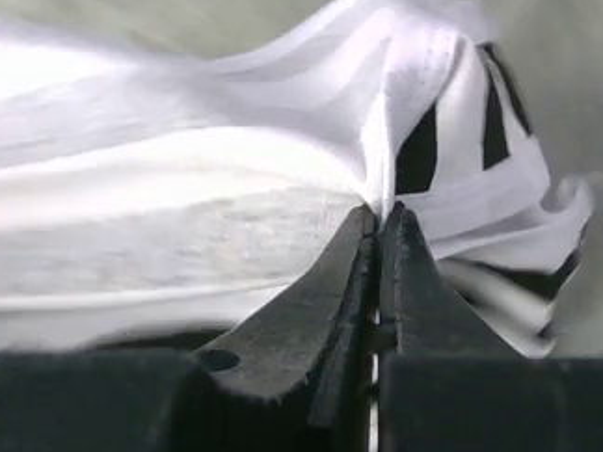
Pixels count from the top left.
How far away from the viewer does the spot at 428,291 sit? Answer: About 0.099 m.
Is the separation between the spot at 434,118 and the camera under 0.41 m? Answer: Yes.
